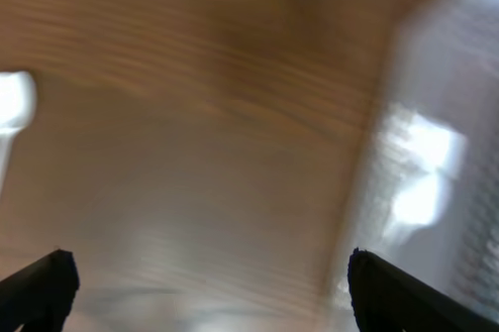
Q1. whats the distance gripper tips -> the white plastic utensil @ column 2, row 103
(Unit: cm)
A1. approximately 33.4 cm

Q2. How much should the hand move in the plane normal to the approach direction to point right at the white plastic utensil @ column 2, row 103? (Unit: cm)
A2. 21.4 cm left; 3.0 cm down

